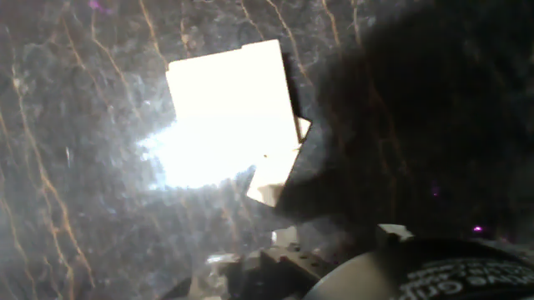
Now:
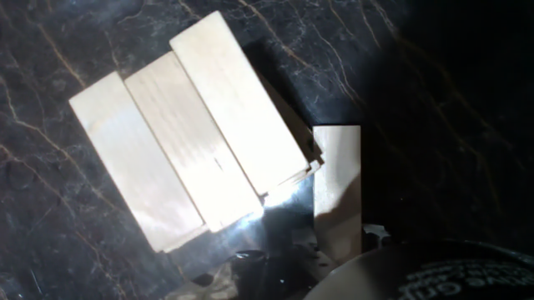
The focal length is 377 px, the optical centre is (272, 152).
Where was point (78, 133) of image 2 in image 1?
[138, 66]
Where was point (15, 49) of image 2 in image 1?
out of view
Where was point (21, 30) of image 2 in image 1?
out of view
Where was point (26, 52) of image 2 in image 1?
out of view
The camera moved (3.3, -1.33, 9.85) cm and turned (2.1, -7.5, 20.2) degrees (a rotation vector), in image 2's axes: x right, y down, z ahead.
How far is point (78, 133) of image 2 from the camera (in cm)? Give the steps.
Same point in image 1: (138, 66)
Lens distortion: small
Corrected for the turn = (138, 66) rotated by (-2.1, 7.5, -20.2) degrees = (173, 124)
Shift in x = 173 - 78 = 95 px
Pixels from centre = 173 - 272 = -99 px
Depth = (focal length × move right - pixels from centre × move ahead) / shift = (377 × 3.3 - (-99) × 9.85) / 95 = (1244.1 - (-975.15)) / 95 = 2219.25 / 95 = 23.4 cm
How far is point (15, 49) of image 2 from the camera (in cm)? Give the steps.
Same point in image 1: out of view, so can't triangulate
Depth by eye ≈ 24.1 cm
